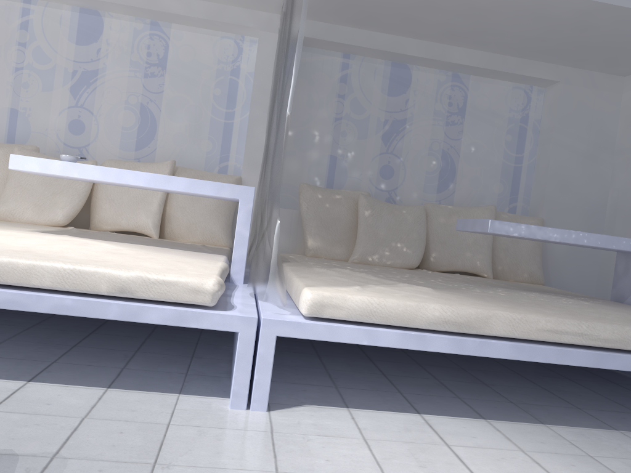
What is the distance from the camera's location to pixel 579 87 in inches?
158

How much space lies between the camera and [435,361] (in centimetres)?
279

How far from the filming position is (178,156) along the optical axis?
3839 mm

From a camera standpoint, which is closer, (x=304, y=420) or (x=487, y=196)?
(x=304, y=420)

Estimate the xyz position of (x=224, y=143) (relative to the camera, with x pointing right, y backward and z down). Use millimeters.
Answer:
(-645, -3877, -662)

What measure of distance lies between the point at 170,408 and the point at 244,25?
280 cm

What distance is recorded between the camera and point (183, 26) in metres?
3.81

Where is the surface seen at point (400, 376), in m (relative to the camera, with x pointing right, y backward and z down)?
(0.37, -2.40, 0.62)

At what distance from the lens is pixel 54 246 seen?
1993mm

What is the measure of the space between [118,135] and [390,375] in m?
2.55

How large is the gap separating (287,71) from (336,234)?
6.05 ft

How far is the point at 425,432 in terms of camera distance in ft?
5.72

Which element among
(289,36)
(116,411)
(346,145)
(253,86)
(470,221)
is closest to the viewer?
(116,411)

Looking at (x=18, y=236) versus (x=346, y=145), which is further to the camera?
(x=346, y=145)

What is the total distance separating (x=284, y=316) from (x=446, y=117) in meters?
2.79

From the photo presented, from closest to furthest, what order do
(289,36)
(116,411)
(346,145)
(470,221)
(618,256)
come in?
(116,411) < (289,36) < (470,221) < (618,256) < (346,145)

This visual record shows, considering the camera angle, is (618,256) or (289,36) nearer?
(289,36)

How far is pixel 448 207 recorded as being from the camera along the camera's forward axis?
388 centimetres

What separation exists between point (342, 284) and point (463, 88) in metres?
2.60

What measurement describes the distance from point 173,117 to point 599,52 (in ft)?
9.58

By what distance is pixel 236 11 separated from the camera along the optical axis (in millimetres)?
3662

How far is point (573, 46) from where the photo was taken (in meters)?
3.60

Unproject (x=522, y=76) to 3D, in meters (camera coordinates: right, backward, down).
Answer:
(1.50, -3.97, -1.17)
